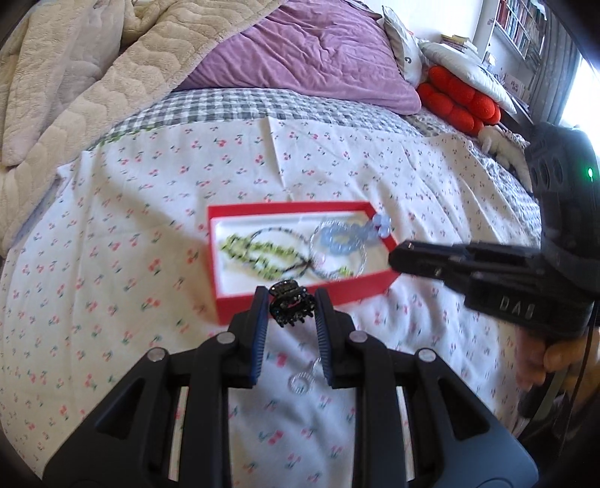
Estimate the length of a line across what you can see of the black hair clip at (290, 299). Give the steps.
Real size ≈ 2.3 cm
Opposite edges: (284, 280), (297, 321)
Size in pixels = √((297 - 284)² + (321 - 280)²) = 43 px
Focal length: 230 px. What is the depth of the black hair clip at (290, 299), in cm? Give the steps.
Distance = focal length · real size / size in pixels = 230 · 2.3 / 43 = 12.3 cm
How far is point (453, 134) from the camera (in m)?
0.46
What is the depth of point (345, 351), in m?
0.07
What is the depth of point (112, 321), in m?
0.17
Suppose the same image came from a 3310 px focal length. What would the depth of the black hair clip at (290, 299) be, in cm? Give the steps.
Distance = focal length · real size / size in pixels = 3310 · 2.3 / 43 = 177.0 cm
